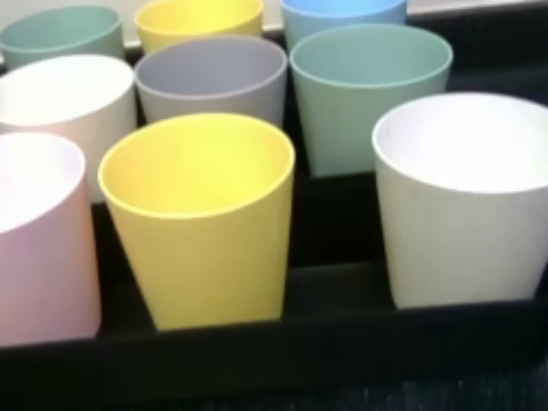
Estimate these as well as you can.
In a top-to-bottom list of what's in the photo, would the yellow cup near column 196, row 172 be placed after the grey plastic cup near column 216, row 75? yes
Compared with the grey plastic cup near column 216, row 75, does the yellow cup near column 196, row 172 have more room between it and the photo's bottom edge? no
